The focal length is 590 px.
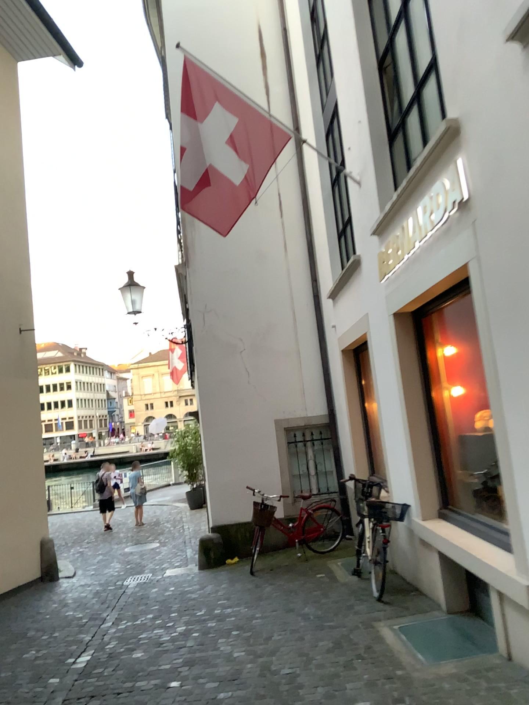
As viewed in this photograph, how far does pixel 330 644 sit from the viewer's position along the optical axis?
447cm

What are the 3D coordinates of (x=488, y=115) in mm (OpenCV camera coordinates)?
(1206, -1232, 3156)

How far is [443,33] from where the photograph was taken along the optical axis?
372 centimetres

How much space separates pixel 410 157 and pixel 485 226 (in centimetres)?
181

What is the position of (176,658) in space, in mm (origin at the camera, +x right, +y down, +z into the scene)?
(-694, 2503, 4688)

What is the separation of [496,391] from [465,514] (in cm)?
148

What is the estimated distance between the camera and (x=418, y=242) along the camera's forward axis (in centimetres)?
438

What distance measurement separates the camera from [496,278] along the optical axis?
3357 mm

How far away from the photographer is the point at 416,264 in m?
4.48

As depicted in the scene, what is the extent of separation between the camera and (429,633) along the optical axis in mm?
4316

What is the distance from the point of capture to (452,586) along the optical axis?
4.59m

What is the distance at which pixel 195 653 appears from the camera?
473 cm

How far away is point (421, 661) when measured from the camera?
12.9 feet

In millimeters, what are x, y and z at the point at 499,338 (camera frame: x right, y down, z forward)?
(1360, -35, 3393)
